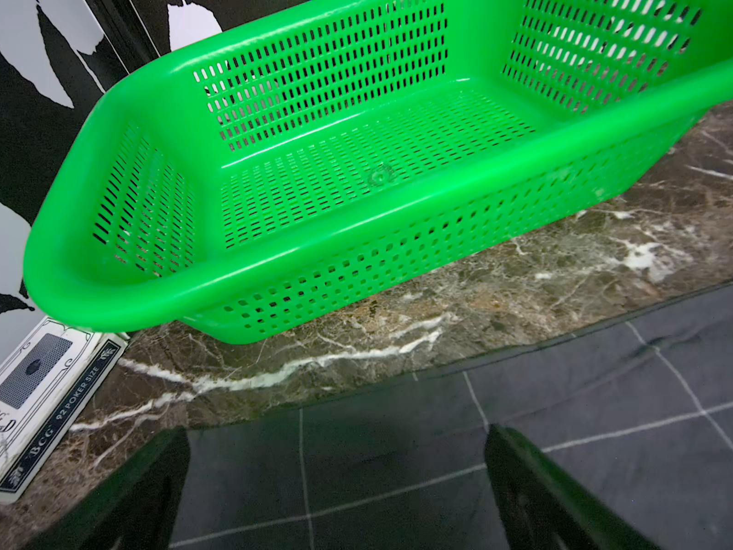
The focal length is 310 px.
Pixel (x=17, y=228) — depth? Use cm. It's 23.1 cm away.
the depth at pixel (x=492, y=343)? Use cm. Its depth is about 17.4 cm.
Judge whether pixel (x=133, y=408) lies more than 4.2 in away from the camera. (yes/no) Yes
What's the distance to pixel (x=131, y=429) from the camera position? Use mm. The camera is 165 mm from pixel (x=131, y=429).
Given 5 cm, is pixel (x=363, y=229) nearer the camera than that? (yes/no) No
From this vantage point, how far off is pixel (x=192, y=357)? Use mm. The depth is 187 mm.
